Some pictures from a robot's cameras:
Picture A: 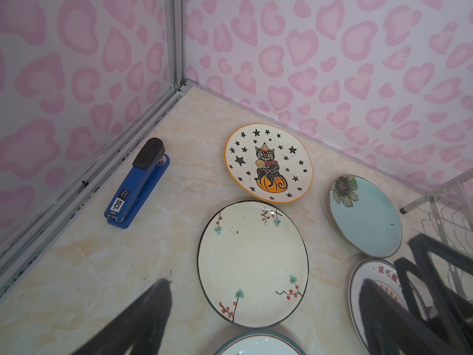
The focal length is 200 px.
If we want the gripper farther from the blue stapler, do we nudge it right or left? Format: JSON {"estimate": "right"}
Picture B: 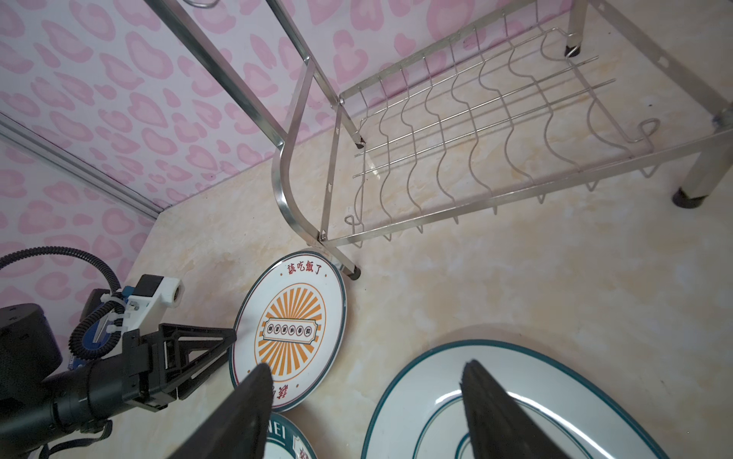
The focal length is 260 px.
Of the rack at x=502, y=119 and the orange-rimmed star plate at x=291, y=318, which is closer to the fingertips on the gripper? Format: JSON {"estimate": "orange-rimmed star plate"}
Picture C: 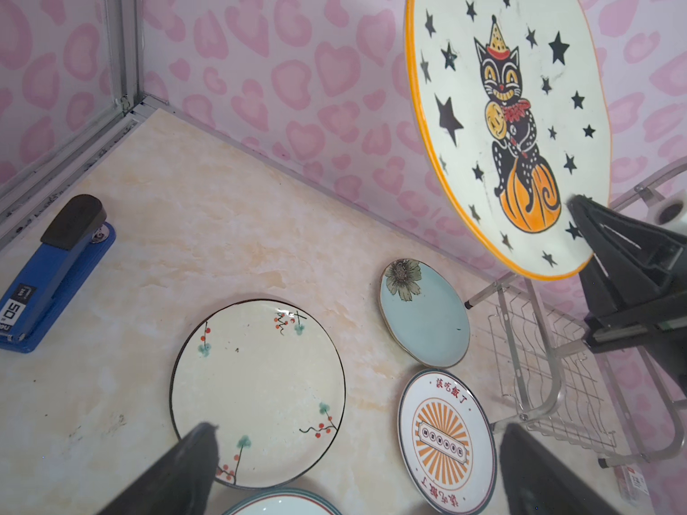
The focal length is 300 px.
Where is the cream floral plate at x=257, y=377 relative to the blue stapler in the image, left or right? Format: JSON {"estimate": "right"}
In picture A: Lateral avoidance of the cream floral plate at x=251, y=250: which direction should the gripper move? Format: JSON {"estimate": "right"}
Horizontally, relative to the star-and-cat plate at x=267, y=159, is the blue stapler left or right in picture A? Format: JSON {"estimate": "left"}
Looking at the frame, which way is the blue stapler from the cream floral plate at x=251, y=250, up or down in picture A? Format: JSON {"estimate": "up"}
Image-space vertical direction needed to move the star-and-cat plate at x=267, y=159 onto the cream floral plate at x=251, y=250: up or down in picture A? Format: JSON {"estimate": "down"}
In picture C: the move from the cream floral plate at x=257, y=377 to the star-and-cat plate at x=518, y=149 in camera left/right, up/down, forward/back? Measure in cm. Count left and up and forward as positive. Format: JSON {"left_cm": -23.0, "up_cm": 20.0, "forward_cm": -16.0}
